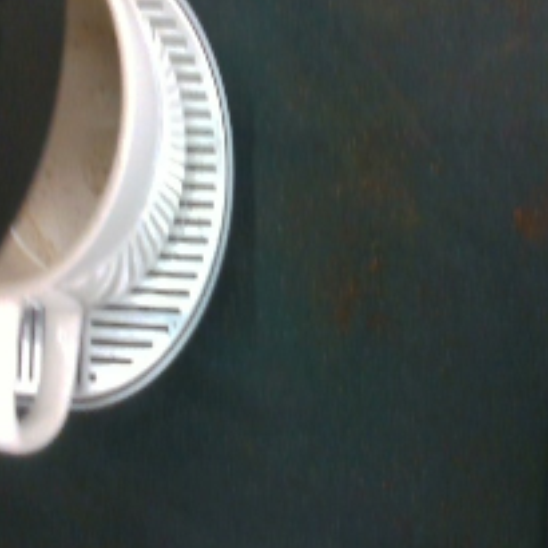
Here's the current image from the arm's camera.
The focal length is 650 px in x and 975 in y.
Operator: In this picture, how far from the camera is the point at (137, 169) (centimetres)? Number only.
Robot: 25.1
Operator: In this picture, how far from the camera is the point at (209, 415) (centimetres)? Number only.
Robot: 33.8
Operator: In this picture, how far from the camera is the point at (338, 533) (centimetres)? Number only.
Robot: 33.4
